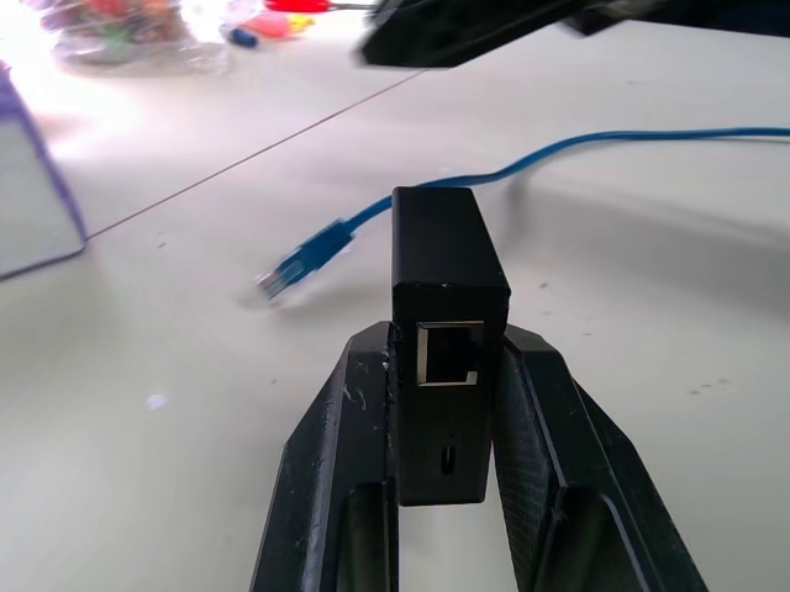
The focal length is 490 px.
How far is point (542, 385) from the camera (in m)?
0.07
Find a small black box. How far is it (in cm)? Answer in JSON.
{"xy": [451, 290], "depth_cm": 8.0}
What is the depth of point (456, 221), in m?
0.10
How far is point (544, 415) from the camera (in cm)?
6.7
